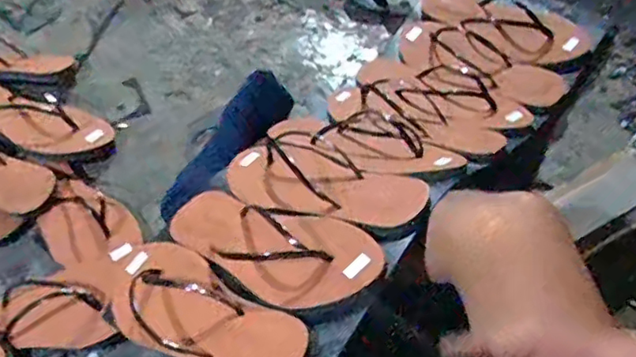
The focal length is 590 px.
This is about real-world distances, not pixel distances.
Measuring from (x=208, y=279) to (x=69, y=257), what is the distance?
0.274 m

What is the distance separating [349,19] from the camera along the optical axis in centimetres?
94.5

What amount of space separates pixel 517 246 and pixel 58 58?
744mm

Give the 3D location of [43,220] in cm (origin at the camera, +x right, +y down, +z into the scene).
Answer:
(-34.8, 5.4, 75.2)

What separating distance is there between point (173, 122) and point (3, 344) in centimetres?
35.4

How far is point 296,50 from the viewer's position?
91.6cm

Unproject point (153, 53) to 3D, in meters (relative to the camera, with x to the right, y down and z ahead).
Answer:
(-0.256, -0.195, 0.925)

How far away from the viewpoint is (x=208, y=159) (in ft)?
2.450

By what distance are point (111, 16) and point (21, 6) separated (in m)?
0.185

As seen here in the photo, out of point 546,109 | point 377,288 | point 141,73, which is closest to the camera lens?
point 377,288

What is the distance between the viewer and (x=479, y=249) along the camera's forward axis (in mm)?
518

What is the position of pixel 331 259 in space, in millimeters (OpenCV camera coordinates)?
(12, 71, 515)

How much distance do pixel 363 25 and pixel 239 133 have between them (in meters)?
0.310

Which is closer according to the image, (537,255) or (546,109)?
(537,255)

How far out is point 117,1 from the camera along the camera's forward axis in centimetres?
100.8

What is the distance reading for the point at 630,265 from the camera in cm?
64.0

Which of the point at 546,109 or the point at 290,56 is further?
the point at 290,56

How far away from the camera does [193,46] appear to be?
93.3 cm

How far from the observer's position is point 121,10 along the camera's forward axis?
3.250 feet

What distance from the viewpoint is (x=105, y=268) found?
70.7 centimetres

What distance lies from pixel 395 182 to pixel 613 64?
1.403ft

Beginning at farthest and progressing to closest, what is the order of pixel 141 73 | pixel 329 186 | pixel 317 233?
1. pixel 141 73
2. pixel 329 186
3. pixel 317 233

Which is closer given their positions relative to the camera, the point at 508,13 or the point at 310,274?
the point at 310,274
